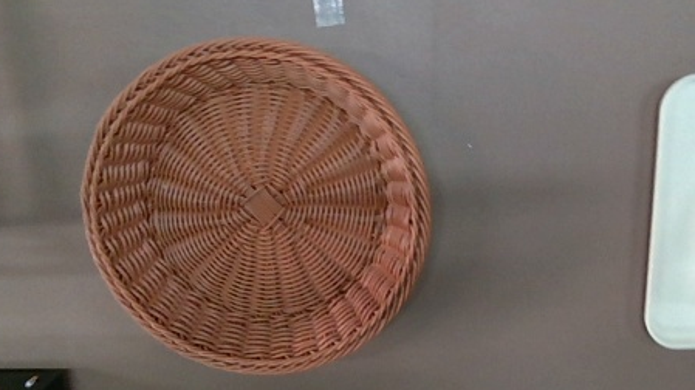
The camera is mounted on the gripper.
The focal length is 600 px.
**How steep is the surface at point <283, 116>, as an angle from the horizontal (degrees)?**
2°.

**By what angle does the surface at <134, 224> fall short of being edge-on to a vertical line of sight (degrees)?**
35°.

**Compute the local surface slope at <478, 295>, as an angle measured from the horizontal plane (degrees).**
0°.

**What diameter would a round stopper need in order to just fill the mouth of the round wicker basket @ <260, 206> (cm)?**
27.6 centimeters.

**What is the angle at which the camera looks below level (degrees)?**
78°.

